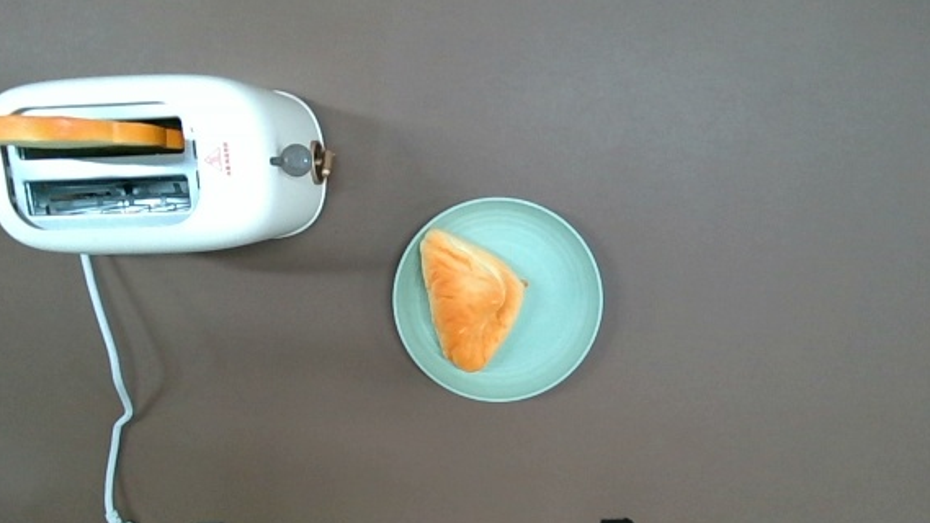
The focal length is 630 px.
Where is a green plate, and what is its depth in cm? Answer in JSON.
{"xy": [548, 342], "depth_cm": 62.2}
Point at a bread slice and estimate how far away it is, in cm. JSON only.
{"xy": [476, 293], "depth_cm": 57.5}
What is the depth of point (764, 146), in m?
0.579
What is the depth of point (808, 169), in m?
0.580
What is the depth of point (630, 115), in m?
0.582
